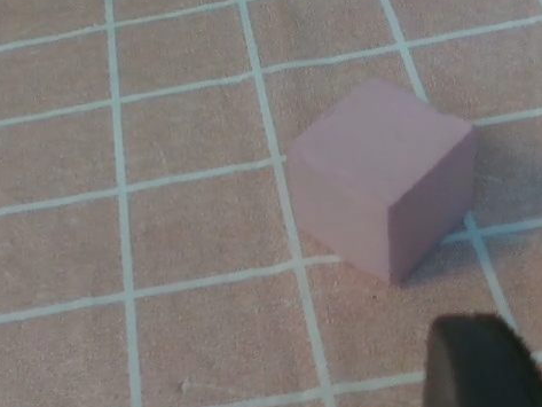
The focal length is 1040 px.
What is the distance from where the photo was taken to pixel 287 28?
357 mm

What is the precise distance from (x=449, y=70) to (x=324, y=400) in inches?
4.85

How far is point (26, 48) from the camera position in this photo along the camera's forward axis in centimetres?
36.6

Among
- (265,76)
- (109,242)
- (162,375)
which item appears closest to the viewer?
(162,375)

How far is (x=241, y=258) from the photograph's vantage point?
29.4 cm

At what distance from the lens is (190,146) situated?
325mm

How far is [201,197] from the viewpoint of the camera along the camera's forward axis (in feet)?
1.019

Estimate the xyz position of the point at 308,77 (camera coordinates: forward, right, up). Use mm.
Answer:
(340, 12, 41)

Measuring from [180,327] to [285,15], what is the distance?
0.430 ft

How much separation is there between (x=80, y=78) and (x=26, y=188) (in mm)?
51

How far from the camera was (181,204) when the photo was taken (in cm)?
31.0

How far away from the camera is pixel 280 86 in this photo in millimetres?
339

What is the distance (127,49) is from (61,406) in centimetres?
13.9

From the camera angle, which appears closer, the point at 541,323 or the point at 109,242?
the point at 541,323

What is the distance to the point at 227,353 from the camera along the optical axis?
274 millimetres

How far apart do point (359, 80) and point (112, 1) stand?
0.335 ft

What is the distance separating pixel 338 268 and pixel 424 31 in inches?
3.98

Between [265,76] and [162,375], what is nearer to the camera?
[162,375]

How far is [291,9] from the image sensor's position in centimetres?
36.3

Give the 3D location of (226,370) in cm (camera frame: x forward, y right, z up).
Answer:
(27.1, -1.2, -4.3)

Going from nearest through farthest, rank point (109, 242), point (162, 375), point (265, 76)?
point (162, 375), point (109, 242), point (265, 76)

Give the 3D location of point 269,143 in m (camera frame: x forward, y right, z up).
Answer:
(0.322, 0.000, 0.018)

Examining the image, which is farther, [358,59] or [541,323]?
[358,59]
